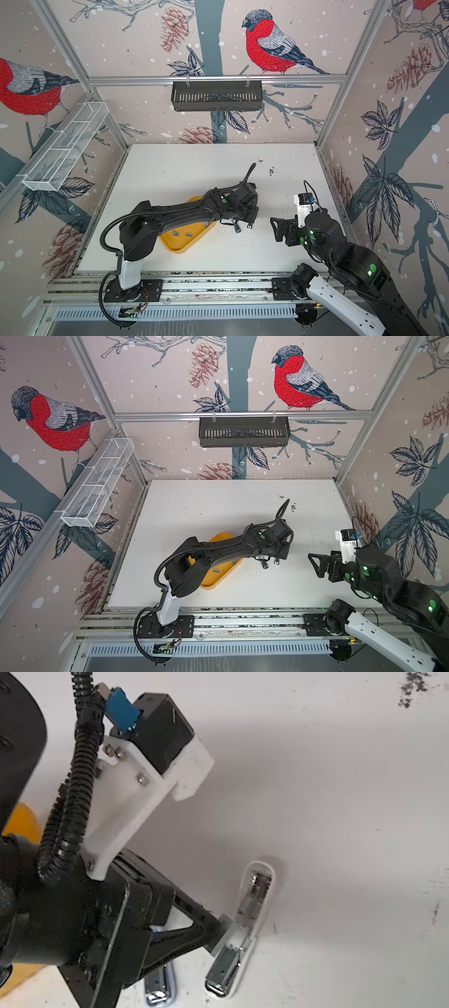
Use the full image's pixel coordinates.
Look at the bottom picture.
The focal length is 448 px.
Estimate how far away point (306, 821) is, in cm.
41.7
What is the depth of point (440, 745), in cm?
41.2
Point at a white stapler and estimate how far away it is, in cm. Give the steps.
Position in the image: (256, 889)
Endpoints: (215, 996), (266, 863)
Apparent size = sqrt((266 - 215)^2 + (996 - 863)^2) = 142 px
True size: about 12.0 cm
Distance = focal length * true size / apparent size = 448 * 12.0 / 142 = 37.9 cm
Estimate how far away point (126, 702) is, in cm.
22.0
